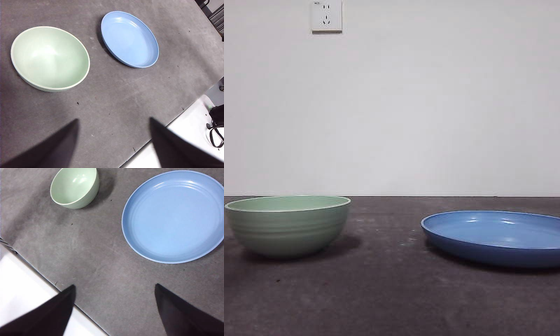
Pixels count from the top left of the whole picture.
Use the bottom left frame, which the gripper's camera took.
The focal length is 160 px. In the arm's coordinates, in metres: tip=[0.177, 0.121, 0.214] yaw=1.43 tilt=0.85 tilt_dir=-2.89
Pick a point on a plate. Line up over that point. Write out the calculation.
Plate: at (173, 217)
Where the gripper would land: (156, 306)
Offset right in the image: about 0.051 m
Offset up in the image: about 0.175 m
Image right, in the arm's axes = (cos(yaw), sin(yaw)) = (cos(1.43), sin(1.43)) = (0.140, 0.990)
Image up, in the arm's axes = (-sin(yaw), cos(yaw)) = (-0.990, 0.140)
Move = offset right * image right + offset up * image up = 0.051 * (0.140, 0.990) + 0.175 * (-0.990, 0.140) = (-0.166, 0.075) m
New position = tip + move = (0.177, 0.121) + (-0.166, 0.075) = (0.011, 0.196) m
Distance to move = sqrt((-0.166)^2 + 0.075^2) = 0.182 m
Already lined up (within 0.02 m)? 0.182 >= 0.02, so no
